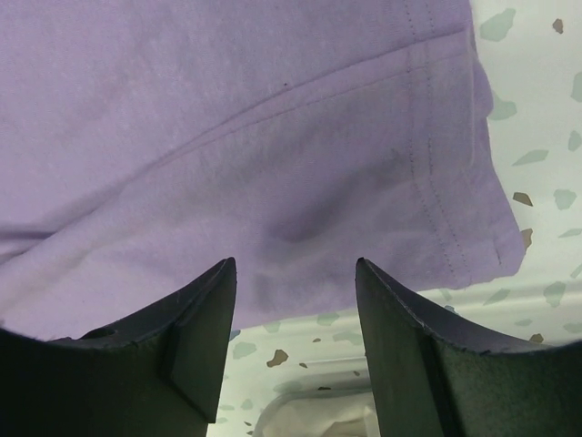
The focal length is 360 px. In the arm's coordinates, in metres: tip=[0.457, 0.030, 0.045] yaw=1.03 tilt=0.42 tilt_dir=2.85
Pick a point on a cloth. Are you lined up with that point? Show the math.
Cloth: pixel (296, 138)
Going straight down, the gripper lands at: (302, 233)
Gap right in the picture ≈ -0.002 m
Gap up in the picture ≈ 0.048 m
Picture right, in the arm's axes = (cos(yaw), sin(yaw)) = (cos(1.03), sin(1.03)) = (0.515, 0.857)
Picture up, in the arm's axes = (-sin(yaw), cos(yaw)) = (-0.857, 0.515)
Move = gap right × picture right + gap up × picture up = -0.002 × (0.515, 0.857) + 0.048 × (-0.857, 0.515) = (-0.042, 0.023) m
Goal = tip + move = (0.457, 0.030) + (-0.042, 0.023) = (0.415, 0.053) m
Length of the move = √((-0.042)² + 0.023²) = 0.048 m
Lined up (within 0.02 m)? 0.048 ≥ 0.02, so no
